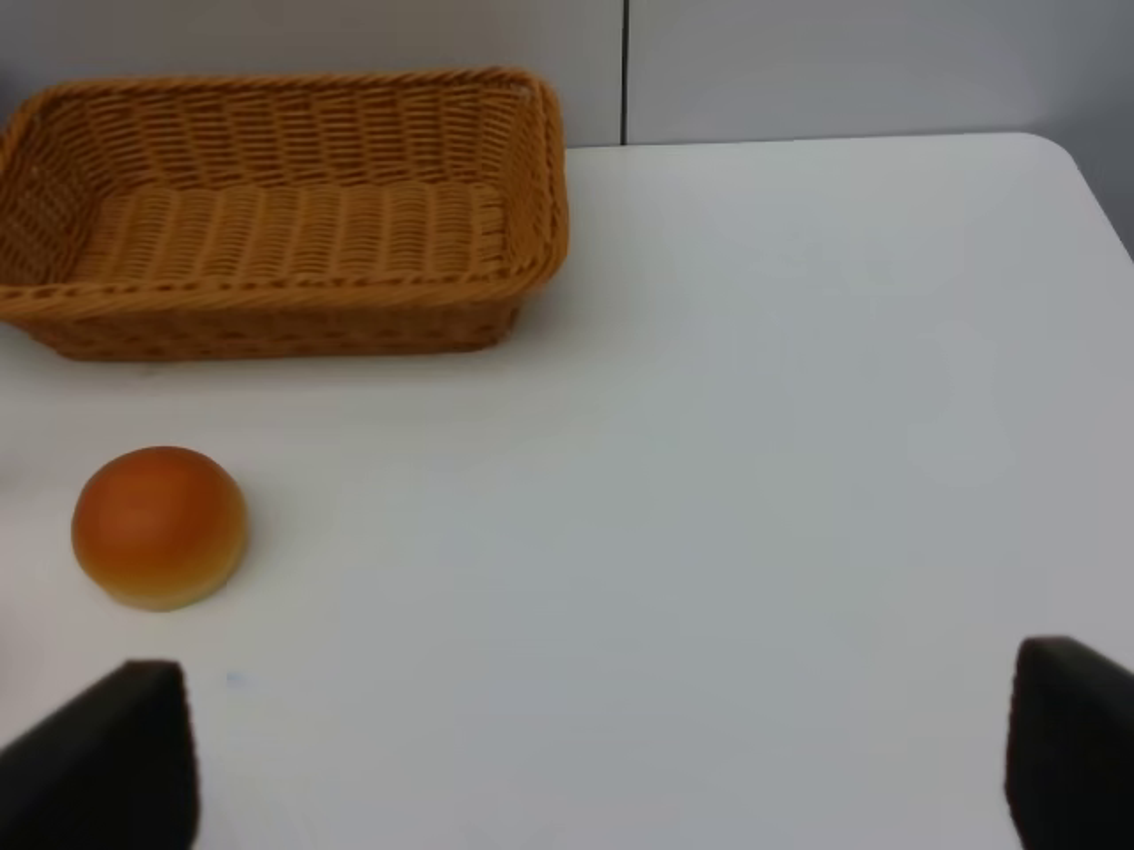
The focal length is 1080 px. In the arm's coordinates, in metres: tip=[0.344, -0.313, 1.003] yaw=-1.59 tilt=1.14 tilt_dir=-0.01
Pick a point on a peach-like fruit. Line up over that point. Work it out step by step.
Peach-like fruit: at (162, 525)
Spot straight below the gripper: below the image
Gap right in the image ≈ -0.158 m
Gap up in the image ≈ 0.204 m
Image right, in the arm's axes = (cos(yaw), sin(yaw)) = (cos(-1.59), sin(-1.59)) = (-0.019, -1.000)
Image up, in the arm's axes = (-sin(yaw), cos(yaw)) = (1.000, -0.019)
Move = gap right * image right + gap up * image up = -0.158 * (-0.019, -1.000) + 0.204 * (1.000, -0.019) = (0.207, 0.154) m
Goal = tip + move = (0.344, -0.313) + (0.207, 0.154) = (0.551, -0.159) m
Distance to move = sqrt(0.207^2 + 0.154^2) = 0.258 m
Lined up already (within 0.02 m)? 0.258 >= 0.02, so no
